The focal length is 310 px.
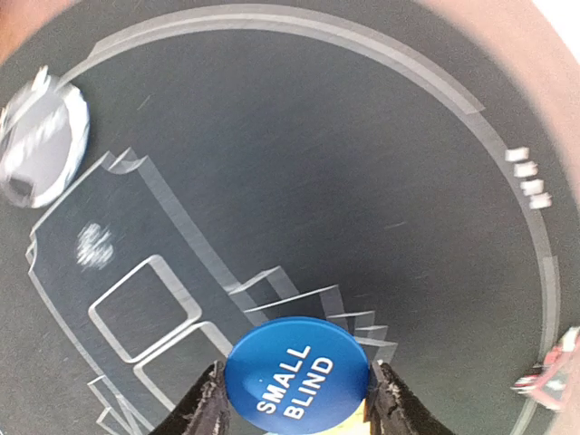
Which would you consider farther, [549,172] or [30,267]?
[549,172]

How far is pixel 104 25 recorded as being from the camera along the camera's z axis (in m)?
0.118

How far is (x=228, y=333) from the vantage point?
0.125 metres

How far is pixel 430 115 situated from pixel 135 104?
0.138 metres

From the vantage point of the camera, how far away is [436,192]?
0.440ft

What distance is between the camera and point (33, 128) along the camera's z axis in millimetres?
109

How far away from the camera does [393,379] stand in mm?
77

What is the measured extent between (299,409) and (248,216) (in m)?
0.077

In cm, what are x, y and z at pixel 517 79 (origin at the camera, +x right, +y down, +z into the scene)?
(13.7, -8.3, 14.2)

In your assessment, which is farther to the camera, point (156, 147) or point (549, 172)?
point (549, 172)

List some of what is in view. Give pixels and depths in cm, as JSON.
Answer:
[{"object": "blue disc", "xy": [297, 375], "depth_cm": 8.8}]

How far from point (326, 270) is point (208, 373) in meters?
0.066

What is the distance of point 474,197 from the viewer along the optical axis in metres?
0.136

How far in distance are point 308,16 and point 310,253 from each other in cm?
11.2

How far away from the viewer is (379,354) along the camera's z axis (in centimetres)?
13.2

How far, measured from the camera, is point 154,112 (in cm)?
12.2

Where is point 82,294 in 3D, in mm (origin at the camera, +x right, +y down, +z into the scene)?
(-100, 37, 118)
